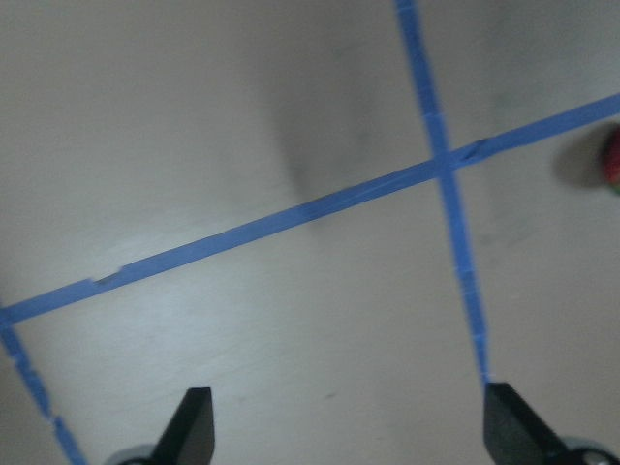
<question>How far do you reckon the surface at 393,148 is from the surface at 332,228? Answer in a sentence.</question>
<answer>They're about 5.1 centimetres apart.</answer>
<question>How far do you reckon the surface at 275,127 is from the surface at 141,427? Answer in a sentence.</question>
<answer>They're about 18.7 centimetres apart.</answer>
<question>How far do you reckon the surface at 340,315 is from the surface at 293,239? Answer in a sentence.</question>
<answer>They're about 5.1 centimetres apart.</answer>
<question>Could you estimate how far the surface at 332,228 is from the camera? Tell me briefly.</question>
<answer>Somewhere near 23.6 centimetres.</answer>
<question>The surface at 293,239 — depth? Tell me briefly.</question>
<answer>Depth: 23.7 centimetres.</answer>
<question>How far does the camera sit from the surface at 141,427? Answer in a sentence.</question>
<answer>The depth is 26.0 centimetres.</answer>
